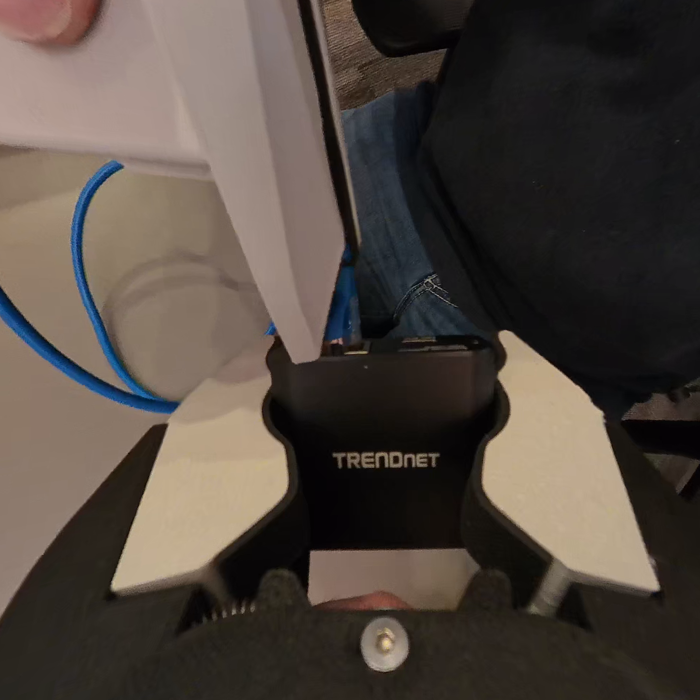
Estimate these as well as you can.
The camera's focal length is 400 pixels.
**How much is the distance from point column 106, row 350 to point column 495, row 403? Measure in centimetres. Answer in a sentence.**
Between point column 106, row 350 and point column 495, row 403, the distance is 28.3 centimeters.

**How much is the distance from point column 461, row 193 to point column 324, row 206? Measure in centimetres. Answer in a sentence.**
Between point column 461, row 193 and point column 324, row 206, the distance is 29.5 centimeters.

**How much is the distance from point column 197, row 217 to point column 83, row 226? Measure in centimetres. Answer in a sentence.**
Between point column 197, row 217 and point column 83, row 226, the distance is 7.5 centimeters.

**How far off is point column 495, row 403 from whoever took this picture? Measure in centimetres. Answer in a sentence.**
From the lens, point column 495, row 403 is about 9.4 centimeters away.

**In this photo, does point column 324, row 206 lie less than 4 centimeters from the point the shot was taken from?**
no

**How far is point column 83, row 226 beyond point column 555, row 593 as seen from the camera? Measure in centimetres. Answer in a sentence.**
Point column 83, row 226 is more remote from the camera than point column 555, row 593 by 23.7 centimeters.

